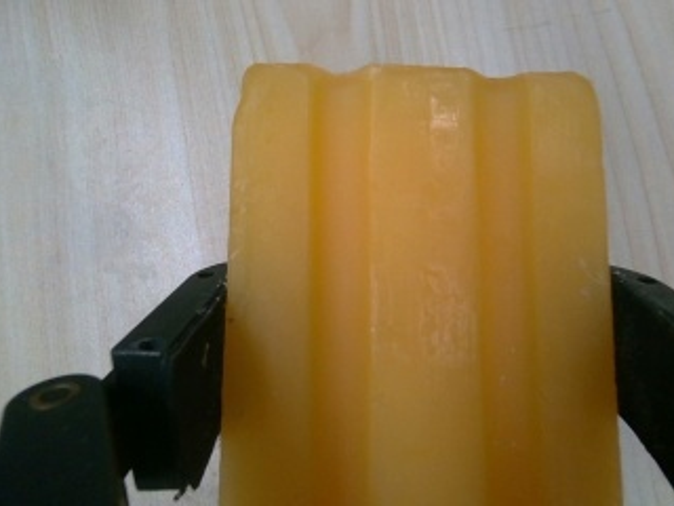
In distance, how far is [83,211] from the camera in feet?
0.578

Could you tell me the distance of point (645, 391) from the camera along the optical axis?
0.073 meters

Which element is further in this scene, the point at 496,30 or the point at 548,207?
the point at 496,30

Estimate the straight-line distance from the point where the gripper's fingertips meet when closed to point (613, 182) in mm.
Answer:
112

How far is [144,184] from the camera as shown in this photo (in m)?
0.176

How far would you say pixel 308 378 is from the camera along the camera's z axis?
0.076m

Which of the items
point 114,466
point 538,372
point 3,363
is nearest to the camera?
point 114,466

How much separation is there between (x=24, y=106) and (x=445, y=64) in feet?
0.530

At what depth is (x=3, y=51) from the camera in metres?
0.184

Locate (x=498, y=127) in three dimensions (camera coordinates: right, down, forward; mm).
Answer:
(27, -21, 74)

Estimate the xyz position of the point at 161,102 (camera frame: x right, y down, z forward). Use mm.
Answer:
(-67, -58, 180)

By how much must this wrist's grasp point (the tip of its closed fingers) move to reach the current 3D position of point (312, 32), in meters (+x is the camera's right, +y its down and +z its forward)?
(-0.027, -0.093, 0.069)

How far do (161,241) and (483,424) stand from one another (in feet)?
0.455

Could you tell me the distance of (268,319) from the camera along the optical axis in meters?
0.078

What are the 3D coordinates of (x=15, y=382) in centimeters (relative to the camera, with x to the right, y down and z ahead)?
(-11.3, 4.6, 17.0)

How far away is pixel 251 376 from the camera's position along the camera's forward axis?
3.03 inches

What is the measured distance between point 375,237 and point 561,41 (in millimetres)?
155

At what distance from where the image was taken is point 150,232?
0.174 m

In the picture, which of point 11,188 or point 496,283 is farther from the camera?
point 11,188

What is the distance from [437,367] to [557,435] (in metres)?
0.022

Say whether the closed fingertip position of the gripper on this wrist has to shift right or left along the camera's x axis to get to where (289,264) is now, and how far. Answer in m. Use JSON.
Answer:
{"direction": "left", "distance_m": 0.025}

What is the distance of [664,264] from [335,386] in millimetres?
155

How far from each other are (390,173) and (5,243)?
0.165m

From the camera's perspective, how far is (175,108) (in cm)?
17.9

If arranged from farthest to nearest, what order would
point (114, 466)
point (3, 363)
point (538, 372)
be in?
point (3, 363) > point (538, 372) > point (114, 466)

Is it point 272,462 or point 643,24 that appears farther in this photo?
point 643,24

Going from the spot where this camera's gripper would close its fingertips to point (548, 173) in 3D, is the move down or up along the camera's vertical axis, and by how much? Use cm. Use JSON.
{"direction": "up", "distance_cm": 1.9}
